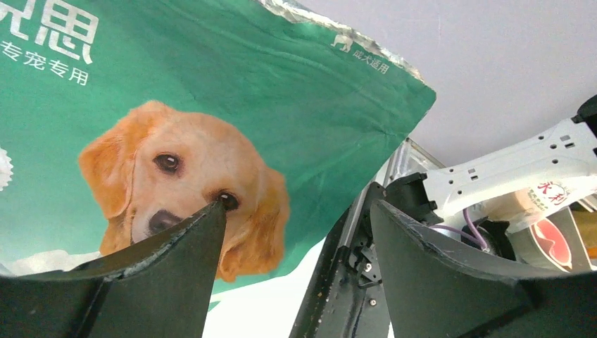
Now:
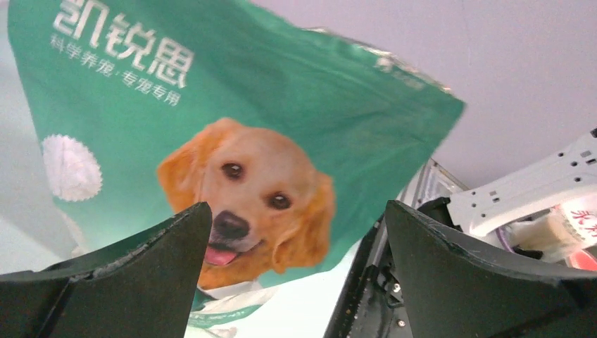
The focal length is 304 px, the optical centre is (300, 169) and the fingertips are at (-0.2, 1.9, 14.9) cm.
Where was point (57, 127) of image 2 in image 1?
out of view
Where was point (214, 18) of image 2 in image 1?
out of view
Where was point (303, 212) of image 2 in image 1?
[253, 214]
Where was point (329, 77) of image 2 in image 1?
[274, 56]
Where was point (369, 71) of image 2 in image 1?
[324, 50]
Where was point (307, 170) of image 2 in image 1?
[255, 165]
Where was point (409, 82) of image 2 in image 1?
[373, 63]
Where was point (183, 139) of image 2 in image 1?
[103, 125]
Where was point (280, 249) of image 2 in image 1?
[228, 256]
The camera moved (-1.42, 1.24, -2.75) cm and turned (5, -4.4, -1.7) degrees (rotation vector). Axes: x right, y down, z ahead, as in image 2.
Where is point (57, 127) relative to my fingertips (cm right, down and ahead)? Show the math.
Same point in image 1: out of view, so can't triangulate
Depth ≈ 16.6 cm
Right of the camera ≈ -13.5 cm
Down from the camera ≈ -2.3 cm
From the fingertips = (right, down, depth) - fingertips = (-13.5, -2.3, 16.6) - (-0.2, 1.9, 14.9) = (-13.3, -4.2, 1.7) cm
Would closing now pinch that exact spot? no
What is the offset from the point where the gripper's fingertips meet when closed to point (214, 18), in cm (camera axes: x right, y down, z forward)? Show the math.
Same point in image 1: out of view, so can't triangulate
Depth ≈ 14.3 cm
Right of the camera = (x - centre x) * depth / focal length = (214 - 300) * 14.3 / 304 = -4.0 cm
Down from the camera = (y - centre y) * depth / focal length = (18 - 169) * 14.3 / 304 = -7.1 cm
From the fingertips = (right, down, depth) - fingertips = (-4.0, -7.1, 14.3) - (-0.2, 1.9, 14.9) = (-3.8, -9.0, -0.6) cm
Would closing now pinch that exact spot? no
